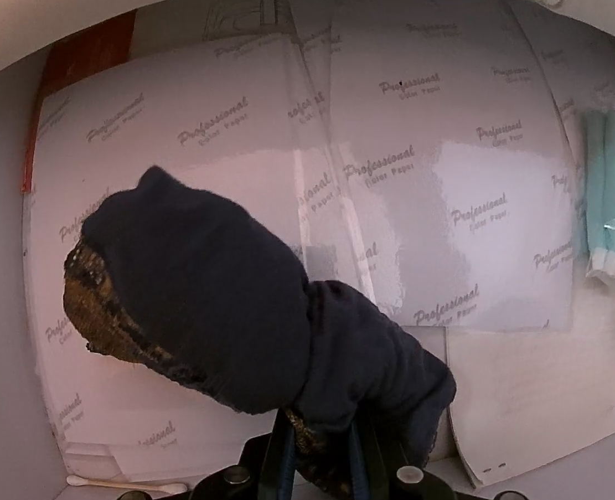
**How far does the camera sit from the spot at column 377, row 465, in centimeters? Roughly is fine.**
7 centimeters

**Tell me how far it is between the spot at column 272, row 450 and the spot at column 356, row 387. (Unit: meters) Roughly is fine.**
0.03 meters

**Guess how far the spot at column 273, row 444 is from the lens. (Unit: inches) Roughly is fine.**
3 inches

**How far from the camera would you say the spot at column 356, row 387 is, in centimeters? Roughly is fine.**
10 centimeters

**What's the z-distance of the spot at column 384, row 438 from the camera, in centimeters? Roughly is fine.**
8 centimeters

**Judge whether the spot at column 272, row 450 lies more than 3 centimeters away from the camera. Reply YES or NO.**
YES

